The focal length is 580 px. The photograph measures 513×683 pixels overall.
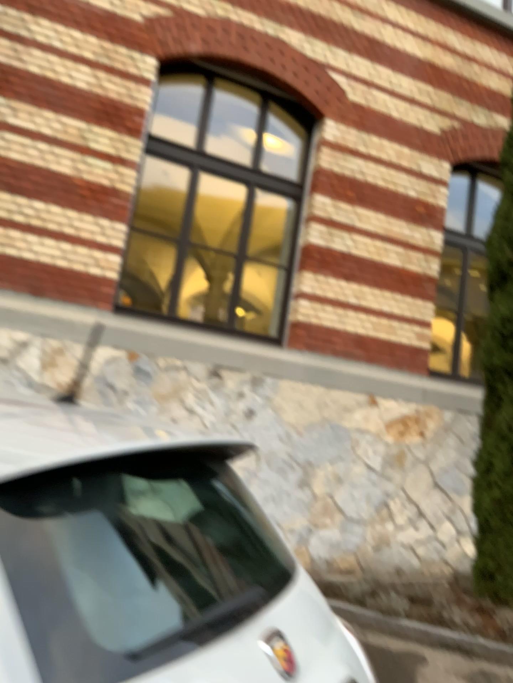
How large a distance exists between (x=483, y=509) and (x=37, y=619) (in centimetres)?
411

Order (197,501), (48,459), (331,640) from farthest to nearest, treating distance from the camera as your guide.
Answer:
1. (331,640)
2. (197,501)
3. (48,459)

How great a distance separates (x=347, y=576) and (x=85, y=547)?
13.1ft

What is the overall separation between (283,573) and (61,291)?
371 cm

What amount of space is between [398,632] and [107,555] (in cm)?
355

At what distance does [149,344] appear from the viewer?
4777 millimetres

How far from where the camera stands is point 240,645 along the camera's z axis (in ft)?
3.78

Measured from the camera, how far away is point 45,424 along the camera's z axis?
1156 millimetres

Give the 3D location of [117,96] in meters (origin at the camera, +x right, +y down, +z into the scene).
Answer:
(-1.18, -2.03, 4.94)

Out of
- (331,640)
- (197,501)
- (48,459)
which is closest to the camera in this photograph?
(48,459)

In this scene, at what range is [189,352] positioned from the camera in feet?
16.3

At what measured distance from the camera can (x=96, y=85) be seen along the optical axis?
4867 mm

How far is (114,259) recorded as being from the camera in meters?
4.90

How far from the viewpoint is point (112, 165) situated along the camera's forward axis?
16.1 feet

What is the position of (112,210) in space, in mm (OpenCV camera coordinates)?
(-1214, -1046, 4902)

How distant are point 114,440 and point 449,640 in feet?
12.0

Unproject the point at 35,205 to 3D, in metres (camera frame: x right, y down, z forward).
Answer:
(-1.77, -1.03, 4.65)

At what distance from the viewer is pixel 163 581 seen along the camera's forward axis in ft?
3.76

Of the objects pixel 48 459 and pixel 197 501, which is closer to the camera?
pixel 48 459

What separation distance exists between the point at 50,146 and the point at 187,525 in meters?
4.23

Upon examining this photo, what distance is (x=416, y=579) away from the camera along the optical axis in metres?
4.45
